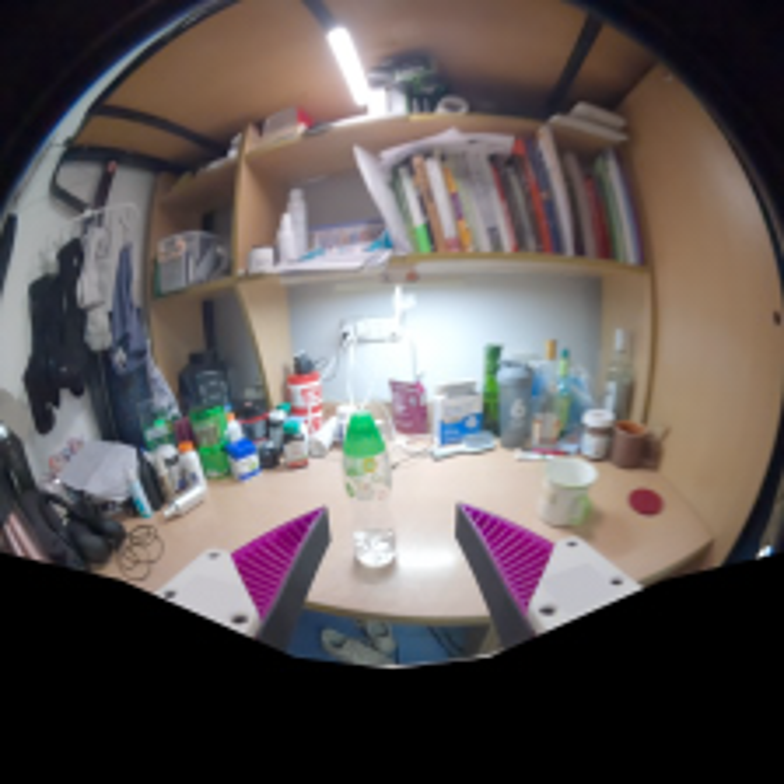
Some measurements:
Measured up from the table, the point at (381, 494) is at five inches.
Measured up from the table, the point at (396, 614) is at zero inches.
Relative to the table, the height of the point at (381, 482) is six inches.
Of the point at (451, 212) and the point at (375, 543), the point at (375, 543) is lower.
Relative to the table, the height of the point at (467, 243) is nineteen inches.
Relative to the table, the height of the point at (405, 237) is twenty inches.
